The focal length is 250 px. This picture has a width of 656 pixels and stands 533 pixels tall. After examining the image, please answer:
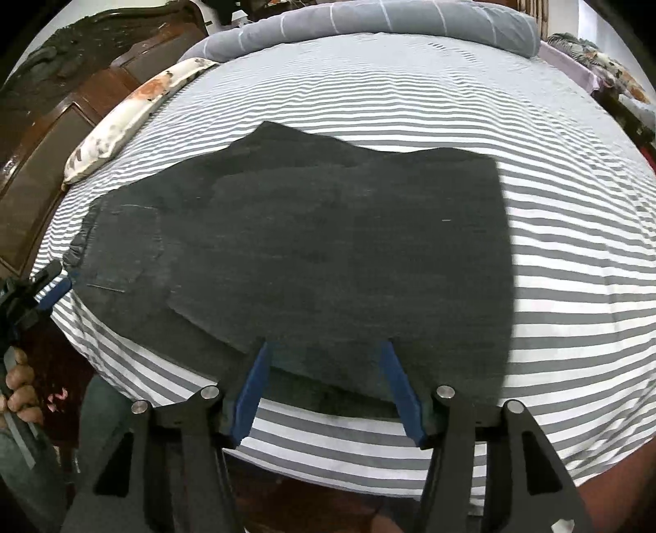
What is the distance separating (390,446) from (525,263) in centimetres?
13.5

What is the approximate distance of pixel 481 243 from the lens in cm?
13.4

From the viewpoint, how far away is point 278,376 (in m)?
0.130

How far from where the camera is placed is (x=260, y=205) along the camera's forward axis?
0.183 m

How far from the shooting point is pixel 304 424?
0.118 meters

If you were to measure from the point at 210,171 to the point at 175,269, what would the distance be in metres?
0.112

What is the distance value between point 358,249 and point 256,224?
7.8 cm

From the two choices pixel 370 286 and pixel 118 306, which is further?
pixel 118 306

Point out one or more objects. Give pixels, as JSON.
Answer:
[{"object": "dark wooden headboard", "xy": [61, 102]}, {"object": "floral pillow", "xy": [122, 122]}, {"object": "grey-and-white striped sheet", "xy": [574, 287]}, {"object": "grey bolster", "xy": [369, 20]}]

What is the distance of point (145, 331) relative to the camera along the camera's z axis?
0.156m

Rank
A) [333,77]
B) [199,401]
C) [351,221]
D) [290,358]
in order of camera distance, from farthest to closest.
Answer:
[333,77] > [351,221] > [290,358] > [199,401]

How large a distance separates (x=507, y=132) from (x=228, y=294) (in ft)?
1.006

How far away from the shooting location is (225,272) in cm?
16.2

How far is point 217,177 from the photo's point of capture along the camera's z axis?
0.212 metres

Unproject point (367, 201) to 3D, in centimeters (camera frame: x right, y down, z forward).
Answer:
(2.9, -5.2, 16.4)

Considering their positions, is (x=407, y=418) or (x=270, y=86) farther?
(x=270, y=86)

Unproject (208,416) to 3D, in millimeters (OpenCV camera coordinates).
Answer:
(-36, 43, 63)

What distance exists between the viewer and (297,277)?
14.9 cm
